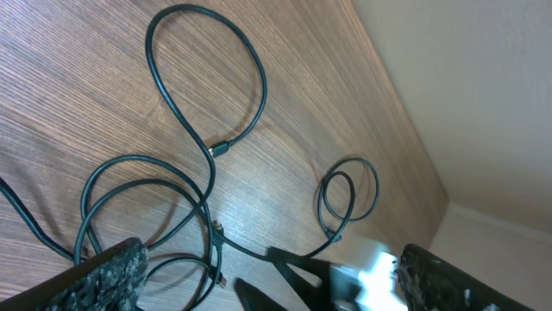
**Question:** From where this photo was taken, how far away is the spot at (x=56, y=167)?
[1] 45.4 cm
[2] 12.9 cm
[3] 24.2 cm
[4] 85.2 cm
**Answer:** [3] 24.2 cm

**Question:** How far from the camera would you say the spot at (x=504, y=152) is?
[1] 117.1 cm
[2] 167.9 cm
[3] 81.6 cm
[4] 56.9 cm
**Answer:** [4] 56.9 cm

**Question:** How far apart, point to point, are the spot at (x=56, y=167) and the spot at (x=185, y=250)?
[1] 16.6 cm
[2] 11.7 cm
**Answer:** [1] 16.6 cm

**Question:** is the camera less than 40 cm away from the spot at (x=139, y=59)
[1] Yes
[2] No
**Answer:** [1] Yes

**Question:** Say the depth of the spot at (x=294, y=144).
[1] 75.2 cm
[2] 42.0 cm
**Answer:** [2] 42.0 cm

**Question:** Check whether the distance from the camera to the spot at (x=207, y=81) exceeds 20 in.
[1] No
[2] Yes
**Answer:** [1] No

